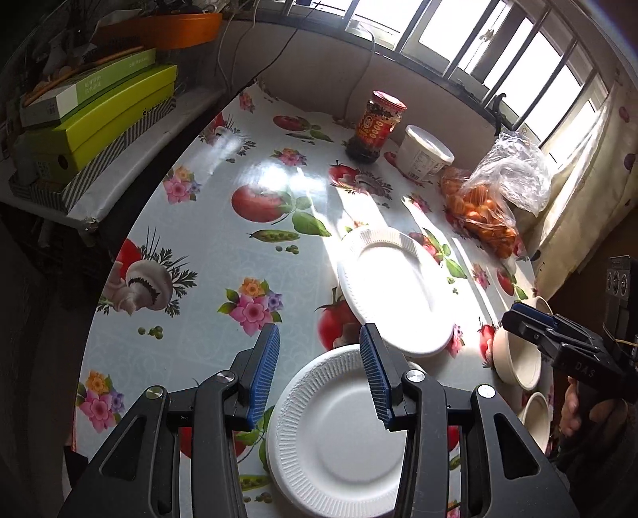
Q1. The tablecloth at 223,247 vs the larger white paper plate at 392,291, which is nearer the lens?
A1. tablecloth

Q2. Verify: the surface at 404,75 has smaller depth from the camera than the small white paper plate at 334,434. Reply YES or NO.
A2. NO

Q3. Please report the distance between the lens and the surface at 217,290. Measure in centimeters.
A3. 22.1

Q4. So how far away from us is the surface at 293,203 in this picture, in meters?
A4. 0.309

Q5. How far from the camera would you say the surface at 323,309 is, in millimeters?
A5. 247

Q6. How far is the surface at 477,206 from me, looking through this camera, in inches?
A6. 16.7

